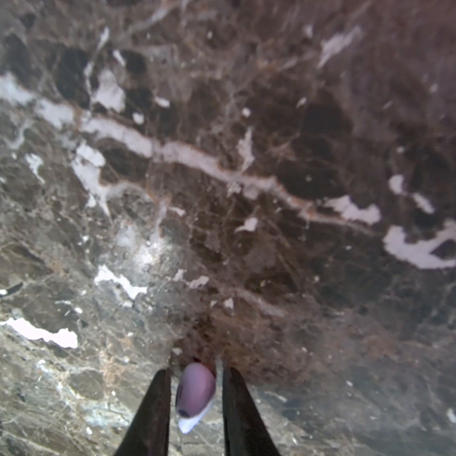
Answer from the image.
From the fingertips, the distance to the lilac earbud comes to 0.004 metres.
